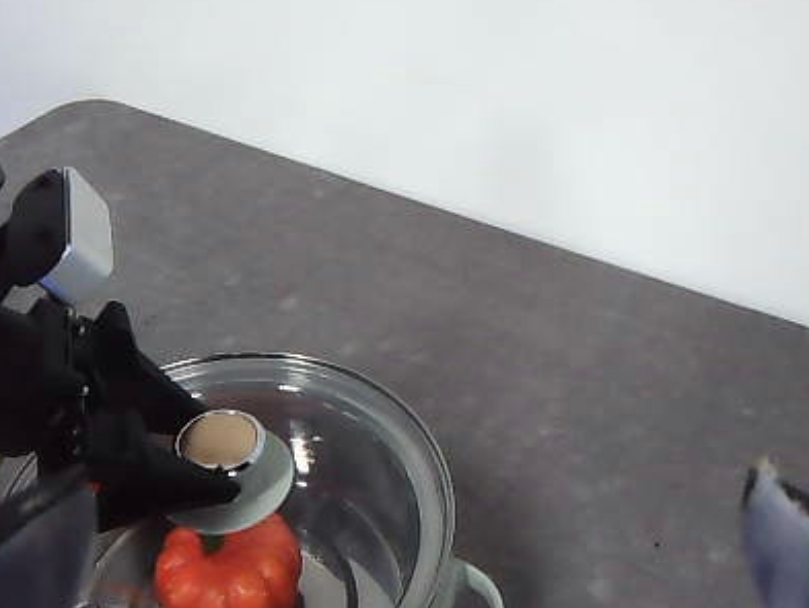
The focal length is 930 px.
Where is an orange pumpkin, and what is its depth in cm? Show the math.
Pixel: (225, 588)
Endpoints: (158, 595), (298, 575)
Span in pixels = √((298 - 158)² + (595 - 575)²) = 141 px
True span ≈ 7.6 cm
Distance from the camera = focal length × true span / span in pixels = 930 × 7.6 / 141 = 50.1 cm
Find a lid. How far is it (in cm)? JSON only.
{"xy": [367, 505], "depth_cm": 57.4}
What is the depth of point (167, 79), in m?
1.044
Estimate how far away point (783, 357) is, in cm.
79.8
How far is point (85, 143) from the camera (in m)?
1.036
